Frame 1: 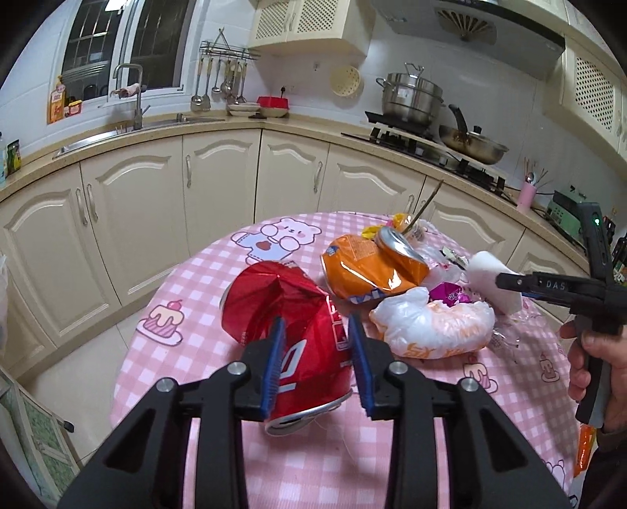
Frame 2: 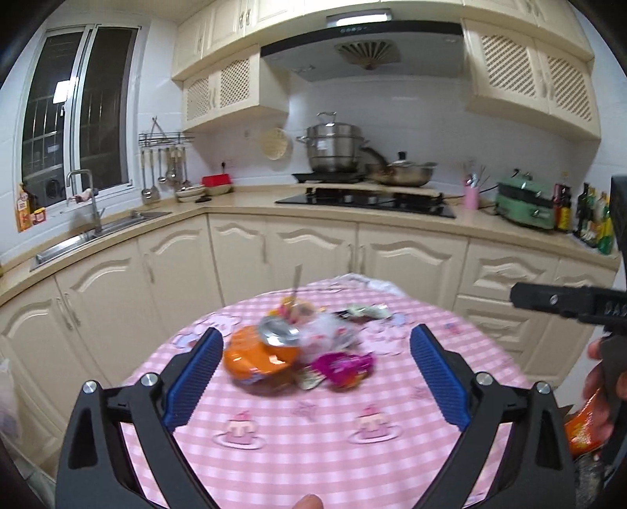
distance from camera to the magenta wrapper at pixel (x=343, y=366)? About 261 mm.
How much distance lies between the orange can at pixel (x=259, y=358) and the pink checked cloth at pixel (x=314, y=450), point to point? About 122 mm.
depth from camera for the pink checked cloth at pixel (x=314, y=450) About 190 mm.
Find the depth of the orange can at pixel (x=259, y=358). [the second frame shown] About 257 mm.
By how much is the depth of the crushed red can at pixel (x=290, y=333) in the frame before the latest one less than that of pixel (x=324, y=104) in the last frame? 1136 mm.
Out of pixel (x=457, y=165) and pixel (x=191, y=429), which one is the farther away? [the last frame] Pixel (x=457, y=165).
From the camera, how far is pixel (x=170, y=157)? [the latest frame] About 1392 mm.
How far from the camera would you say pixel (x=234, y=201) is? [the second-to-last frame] About 1161 mm.
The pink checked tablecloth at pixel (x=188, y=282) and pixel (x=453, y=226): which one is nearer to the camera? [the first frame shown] The pink checked tablecloth at pixel (x=188, y=282).
